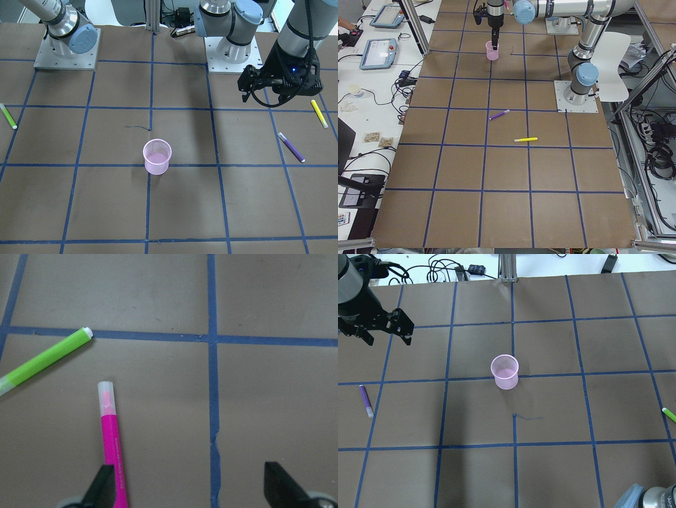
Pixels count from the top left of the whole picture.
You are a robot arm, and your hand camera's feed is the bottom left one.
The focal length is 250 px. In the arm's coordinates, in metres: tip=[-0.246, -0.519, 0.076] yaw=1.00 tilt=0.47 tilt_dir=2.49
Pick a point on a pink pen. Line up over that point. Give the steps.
Pink pen: pixel (111, 449)
Where the gripper would land: (179, 470)
Offset right in the image ≈ -0.066 m
Offset up in the image ≈ 0.019 m
Image right, in the arm's axes = (cos(yaw), sin(yaw)) = (cos(1.00), sin(1.00)) = (0.540, 0.841)
Image up, in the arm's axes = (-sin(yaw), cos(yaw)) = (-0.841, 0.540)
Move = offset right * image right + offset up * image up = -0.066 * (0.540, 0.841) + 0.019 * (-0.841, 0.540) = (-0.052, -0.045) m
New position = tip + move = (-0.246, -0.519) + (-0.052, -0.045) = (-0.298, -0.564) m
Distance to move = sqrt((-0.052)^2 + (-0.045)^2) = 0.069 m
Already lined up (within 0.02 m)? 0.069 >= 0.02, so no
